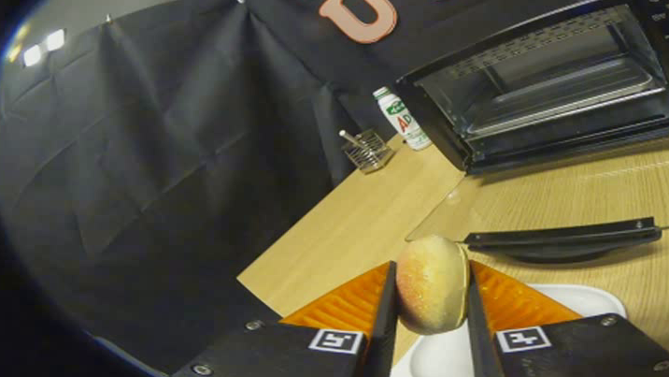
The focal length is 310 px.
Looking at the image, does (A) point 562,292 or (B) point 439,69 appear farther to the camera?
(B) point 439,69

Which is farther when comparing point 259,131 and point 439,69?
point 259,131

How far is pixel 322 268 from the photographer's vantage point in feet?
1.625

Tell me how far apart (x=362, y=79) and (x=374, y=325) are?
121.2 centimetres

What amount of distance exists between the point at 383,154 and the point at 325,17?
71.7cm

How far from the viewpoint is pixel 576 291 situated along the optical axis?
0.467ft

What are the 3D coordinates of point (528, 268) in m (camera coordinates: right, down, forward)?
(0.149, 0.080, 0.202)

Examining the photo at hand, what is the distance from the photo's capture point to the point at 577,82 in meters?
0.258

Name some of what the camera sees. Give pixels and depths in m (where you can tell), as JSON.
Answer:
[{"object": "round bun", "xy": [432, 283], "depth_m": 0.114}, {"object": "black toaster oven", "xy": [573, 82], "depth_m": 0.267}, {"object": "white plate", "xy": [437, 368]}, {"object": "small white bottle", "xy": [402, 118]}, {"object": "black handle", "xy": [564, 236], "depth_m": 0.150}]

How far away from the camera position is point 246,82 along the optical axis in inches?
45.44

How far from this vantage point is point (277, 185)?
1.198 meters

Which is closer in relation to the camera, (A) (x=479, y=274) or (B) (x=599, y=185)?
(A) (x=479, y=274)

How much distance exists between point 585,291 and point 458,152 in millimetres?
260

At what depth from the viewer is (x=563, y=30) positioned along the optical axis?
17.0 cm

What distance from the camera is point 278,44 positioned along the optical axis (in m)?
1.233

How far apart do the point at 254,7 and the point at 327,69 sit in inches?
21.35

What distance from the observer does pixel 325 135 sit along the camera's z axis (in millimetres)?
1347

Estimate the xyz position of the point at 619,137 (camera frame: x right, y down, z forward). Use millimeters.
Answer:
(257, -49, 186)
